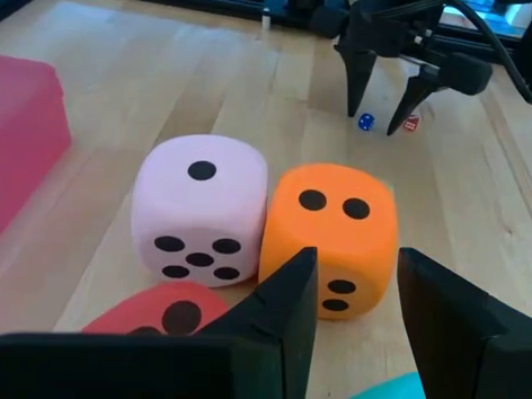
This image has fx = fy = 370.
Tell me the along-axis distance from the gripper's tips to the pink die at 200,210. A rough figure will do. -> 10 cm.
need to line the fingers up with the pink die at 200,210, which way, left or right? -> Left.
